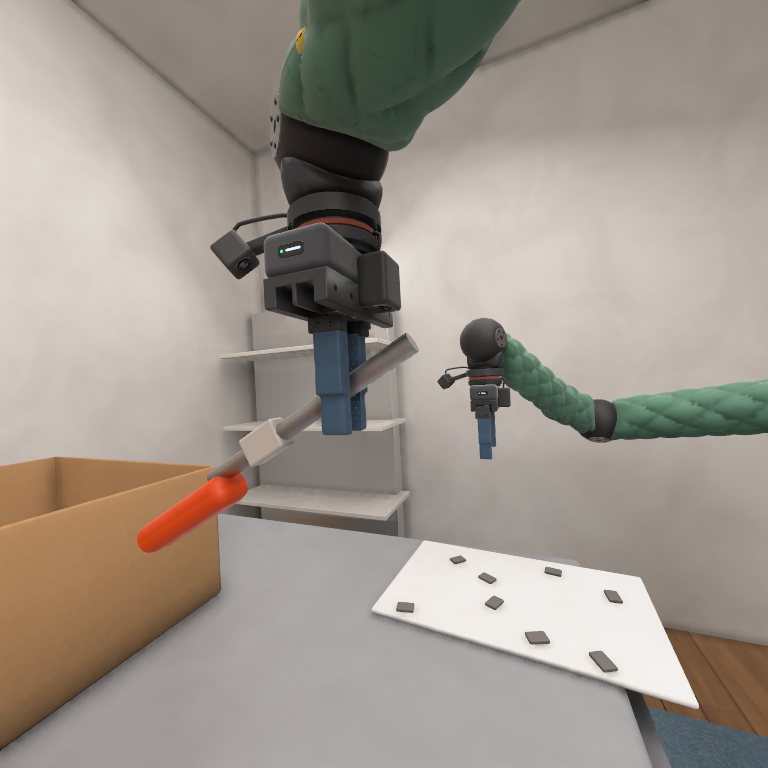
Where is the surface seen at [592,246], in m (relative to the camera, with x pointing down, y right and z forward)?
(-0.628, 0.952, 1.515)

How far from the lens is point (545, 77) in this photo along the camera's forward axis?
157.7 cm

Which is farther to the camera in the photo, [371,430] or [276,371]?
[276,371]

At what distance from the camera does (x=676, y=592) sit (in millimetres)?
1418

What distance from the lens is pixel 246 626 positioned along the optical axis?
490 mm

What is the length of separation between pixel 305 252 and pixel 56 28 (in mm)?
2069

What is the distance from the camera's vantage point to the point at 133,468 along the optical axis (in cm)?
65.4

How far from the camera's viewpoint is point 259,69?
164.3 centimetres

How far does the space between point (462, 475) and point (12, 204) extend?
2102mm

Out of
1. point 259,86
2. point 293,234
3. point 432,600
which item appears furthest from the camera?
point 259,86

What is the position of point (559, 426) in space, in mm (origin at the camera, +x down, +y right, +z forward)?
(202, 833, 1575)

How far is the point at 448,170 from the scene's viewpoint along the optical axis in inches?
69.00

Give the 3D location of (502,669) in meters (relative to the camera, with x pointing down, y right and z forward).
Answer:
(0.340, 0.141, 0.395)

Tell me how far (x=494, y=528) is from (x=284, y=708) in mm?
1539

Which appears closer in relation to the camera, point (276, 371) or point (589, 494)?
point (589, 494)

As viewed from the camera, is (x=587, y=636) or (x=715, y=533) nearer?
(x=587, y=636)

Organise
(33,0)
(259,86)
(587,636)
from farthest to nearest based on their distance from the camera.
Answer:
(259,86) → (33,0) → (587,636)

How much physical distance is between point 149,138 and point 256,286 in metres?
0.86

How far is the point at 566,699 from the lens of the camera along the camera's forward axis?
35.5 cm

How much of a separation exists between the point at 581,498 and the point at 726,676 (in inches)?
27.52

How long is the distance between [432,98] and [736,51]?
214.6cm

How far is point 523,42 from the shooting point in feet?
5.17

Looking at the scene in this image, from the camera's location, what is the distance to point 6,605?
0.34 meters
